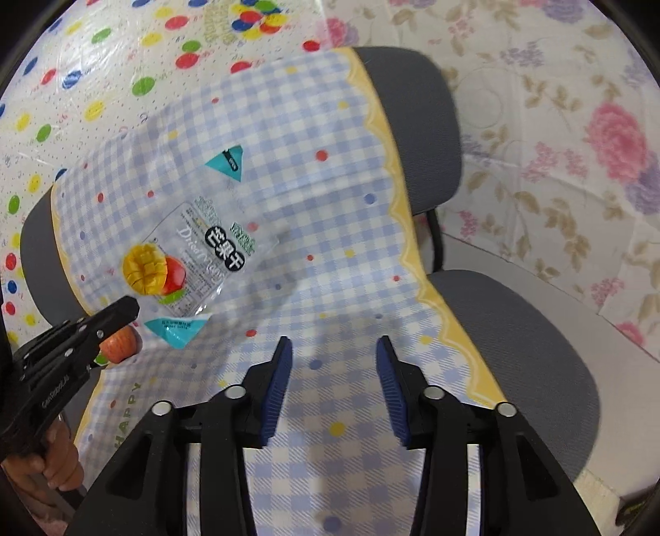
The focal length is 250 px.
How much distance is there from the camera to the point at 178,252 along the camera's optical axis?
31.4 centimetres

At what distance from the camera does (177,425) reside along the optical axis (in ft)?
0.20

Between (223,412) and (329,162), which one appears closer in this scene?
(223,412)

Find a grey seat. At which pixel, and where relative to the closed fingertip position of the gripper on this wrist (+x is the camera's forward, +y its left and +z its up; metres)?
[527, 355], offset (0.067, -0.198, -0.040)

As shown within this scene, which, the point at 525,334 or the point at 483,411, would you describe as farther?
the point at 525,334

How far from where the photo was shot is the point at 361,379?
238mm

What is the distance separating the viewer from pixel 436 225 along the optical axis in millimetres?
360

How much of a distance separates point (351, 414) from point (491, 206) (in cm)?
41.4

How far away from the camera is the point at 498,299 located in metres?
0.27

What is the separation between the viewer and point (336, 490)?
149 mm

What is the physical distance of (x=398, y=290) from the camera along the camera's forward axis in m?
0.34

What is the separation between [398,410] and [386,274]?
0.29 metres

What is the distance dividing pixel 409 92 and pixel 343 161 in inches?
5.63

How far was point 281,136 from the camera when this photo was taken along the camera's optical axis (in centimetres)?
27.9

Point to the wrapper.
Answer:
[194, 260]

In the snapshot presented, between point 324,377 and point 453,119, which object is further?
point 453,119

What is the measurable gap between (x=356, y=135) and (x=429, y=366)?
0.932ft

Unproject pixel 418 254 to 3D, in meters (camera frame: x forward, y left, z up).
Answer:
(0.357, -0.125, 0.039)

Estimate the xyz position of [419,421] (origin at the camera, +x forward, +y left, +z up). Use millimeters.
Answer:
(68, -27, -44)
